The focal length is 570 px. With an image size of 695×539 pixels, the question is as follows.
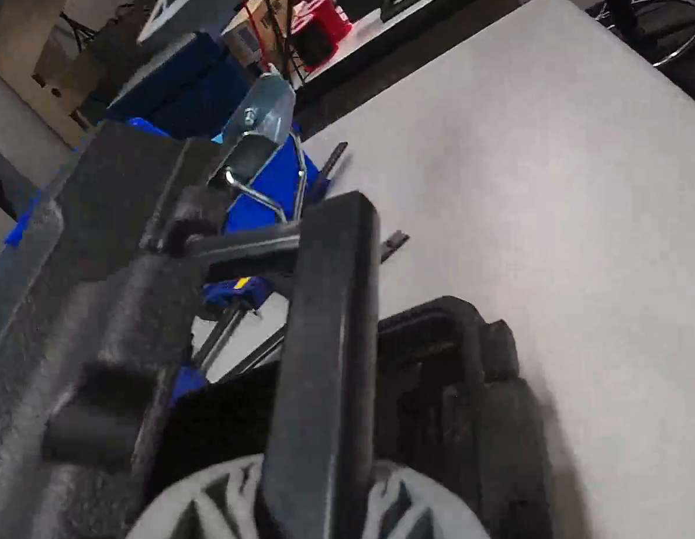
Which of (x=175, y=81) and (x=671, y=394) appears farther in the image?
(x=175, y=81)

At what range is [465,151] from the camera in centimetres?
48.0

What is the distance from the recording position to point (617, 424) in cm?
25.1

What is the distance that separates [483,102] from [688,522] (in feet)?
1.320

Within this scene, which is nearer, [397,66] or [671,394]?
[671,394]

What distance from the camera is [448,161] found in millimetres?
485

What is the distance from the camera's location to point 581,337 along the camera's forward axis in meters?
0.295

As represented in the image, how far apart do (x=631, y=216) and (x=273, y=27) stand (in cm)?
68.8

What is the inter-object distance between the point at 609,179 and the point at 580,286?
0.291 ft

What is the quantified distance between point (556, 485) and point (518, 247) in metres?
0.164

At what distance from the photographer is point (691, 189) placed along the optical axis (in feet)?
1.048

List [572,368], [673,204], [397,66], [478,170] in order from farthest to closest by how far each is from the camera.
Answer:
[397,66] > [478,170] > [673,204] > [572,368]

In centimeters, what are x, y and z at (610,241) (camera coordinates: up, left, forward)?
(1.7, -15.2, 32.8)

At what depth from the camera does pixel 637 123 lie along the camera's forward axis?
0.385 metres

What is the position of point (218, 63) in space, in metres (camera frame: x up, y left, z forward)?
(0.309, 0.189, 0.835)

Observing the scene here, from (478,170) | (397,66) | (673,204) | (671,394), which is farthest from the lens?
(397,66)

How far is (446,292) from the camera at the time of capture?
0.375 m

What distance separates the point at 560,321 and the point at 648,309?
45 millimetres

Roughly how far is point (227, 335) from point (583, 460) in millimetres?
323

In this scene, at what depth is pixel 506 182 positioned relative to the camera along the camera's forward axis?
421 mm

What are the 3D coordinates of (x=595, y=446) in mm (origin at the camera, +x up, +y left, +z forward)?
(-79, -113, 250)

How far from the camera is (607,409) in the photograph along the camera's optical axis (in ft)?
0.852
